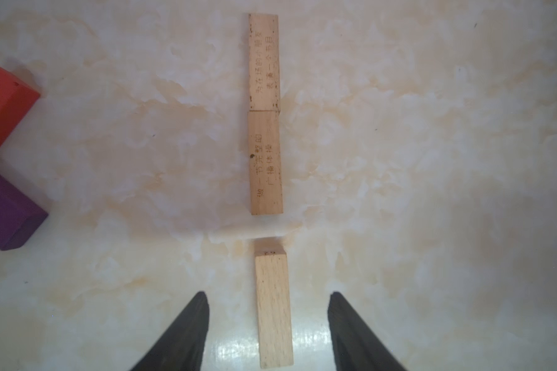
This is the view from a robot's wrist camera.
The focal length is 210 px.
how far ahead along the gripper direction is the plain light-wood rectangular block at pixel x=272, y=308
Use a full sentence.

Only counting the approach direction, the plain light-wood rectangular block at pixel x=272, y=308 is forward of the fingertip plane by 3.6 centimetres.

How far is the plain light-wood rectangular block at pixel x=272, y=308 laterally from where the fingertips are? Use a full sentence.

Measured left/right from the fingertips, the plain light-wood rectangular block at pixel x=272, y=308 sits 0.3 centimetres to the right.

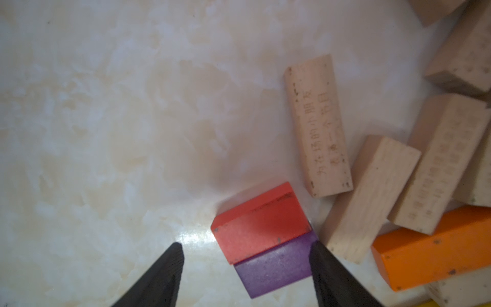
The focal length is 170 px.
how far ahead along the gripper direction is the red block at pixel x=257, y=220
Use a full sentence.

Only counting the approach direction, the red block at pixel x=257, y=220 is forward of the fingertip plane by 2.1 centimetres.

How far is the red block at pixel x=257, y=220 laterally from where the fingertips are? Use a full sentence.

Measured left/right from the fingertips, the red block at pixel x=257, y=220 sits 0.9 centimetres to the right.

